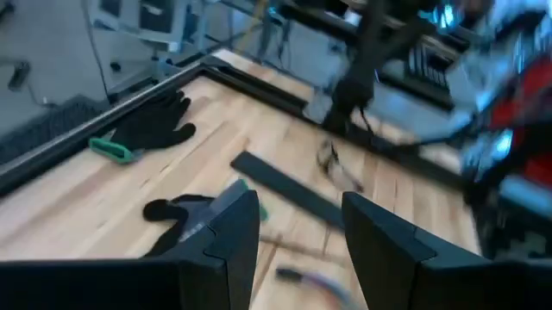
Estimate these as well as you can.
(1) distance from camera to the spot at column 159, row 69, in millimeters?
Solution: 2003 mm.
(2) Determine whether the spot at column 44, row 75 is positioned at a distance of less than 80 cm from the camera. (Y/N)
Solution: N.
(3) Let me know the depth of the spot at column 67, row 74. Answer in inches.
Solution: 76.7 in.
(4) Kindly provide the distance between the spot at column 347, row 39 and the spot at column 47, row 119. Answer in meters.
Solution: 0.961 m.
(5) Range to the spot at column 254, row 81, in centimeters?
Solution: 75.7 cm.
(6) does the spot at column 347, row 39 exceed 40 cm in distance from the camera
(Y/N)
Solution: Y.
